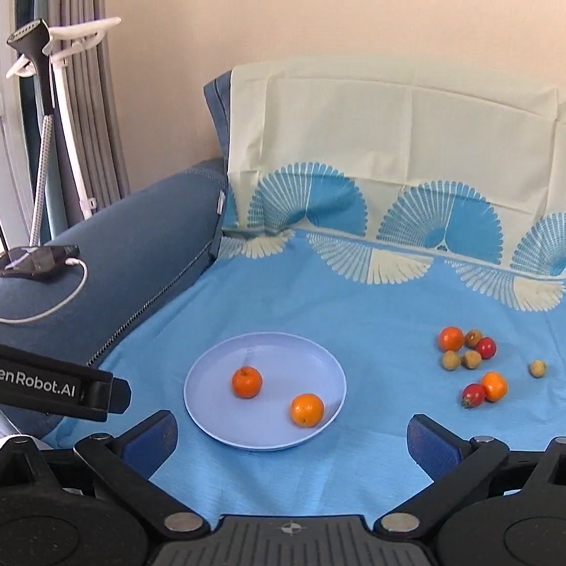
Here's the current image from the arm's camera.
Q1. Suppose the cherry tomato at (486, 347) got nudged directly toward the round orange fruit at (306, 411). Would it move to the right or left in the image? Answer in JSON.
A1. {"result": "left"}

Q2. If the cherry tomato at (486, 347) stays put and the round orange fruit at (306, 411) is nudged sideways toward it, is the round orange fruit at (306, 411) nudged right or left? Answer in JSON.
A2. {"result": "right"}

